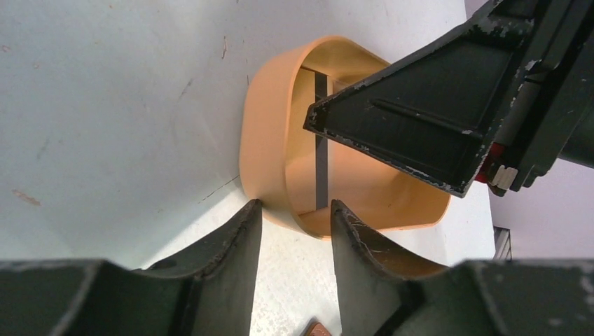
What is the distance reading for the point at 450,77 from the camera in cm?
11.9

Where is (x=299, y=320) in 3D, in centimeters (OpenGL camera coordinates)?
(0.1, -10.0, -19.9)

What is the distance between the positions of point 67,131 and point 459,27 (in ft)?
0.495

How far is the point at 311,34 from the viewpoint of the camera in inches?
7.49

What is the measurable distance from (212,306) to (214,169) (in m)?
0.098

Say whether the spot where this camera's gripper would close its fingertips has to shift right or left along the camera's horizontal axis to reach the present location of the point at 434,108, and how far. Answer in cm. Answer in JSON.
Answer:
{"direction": "right", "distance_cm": 5.8}

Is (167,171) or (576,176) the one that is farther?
(576,176)

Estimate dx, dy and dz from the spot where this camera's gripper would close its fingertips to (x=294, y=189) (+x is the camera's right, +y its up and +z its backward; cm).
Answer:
(-0.1, 0.5, -3.3)

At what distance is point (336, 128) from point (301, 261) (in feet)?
0.318

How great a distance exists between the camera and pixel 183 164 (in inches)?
5.52

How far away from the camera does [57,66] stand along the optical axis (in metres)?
0.107

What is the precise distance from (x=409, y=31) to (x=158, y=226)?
10.35 inches

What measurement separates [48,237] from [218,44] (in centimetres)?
10.8

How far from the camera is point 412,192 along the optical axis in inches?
9.99

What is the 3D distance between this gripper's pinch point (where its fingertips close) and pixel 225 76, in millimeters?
74

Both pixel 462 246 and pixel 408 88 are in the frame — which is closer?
pixel 408 88

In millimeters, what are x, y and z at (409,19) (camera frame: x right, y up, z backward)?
(101, 136, -272)

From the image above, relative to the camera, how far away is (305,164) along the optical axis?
0.188 meters

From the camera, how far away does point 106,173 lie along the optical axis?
119 mm

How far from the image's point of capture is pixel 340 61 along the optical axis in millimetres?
173

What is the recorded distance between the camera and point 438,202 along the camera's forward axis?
243 mm

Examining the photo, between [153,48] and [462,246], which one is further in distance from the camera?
[462,246]

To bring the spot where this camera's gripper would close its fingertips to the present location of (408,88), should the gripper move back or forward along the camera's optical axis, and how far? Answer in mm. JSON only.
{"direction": "back", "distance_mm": 22}

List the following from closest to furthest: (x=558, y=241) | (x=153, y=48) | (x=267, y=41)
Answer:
(x=153, y=48) < (x=267, y=41) < (x=558, y=241)

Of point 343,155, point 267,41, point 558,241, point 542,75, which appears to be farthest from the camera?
point 558,241

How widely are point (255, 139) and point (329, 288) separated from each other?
0.134 m

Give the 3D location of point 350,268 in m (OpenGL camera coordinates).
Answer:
(0.014, -0.028, -0.083)
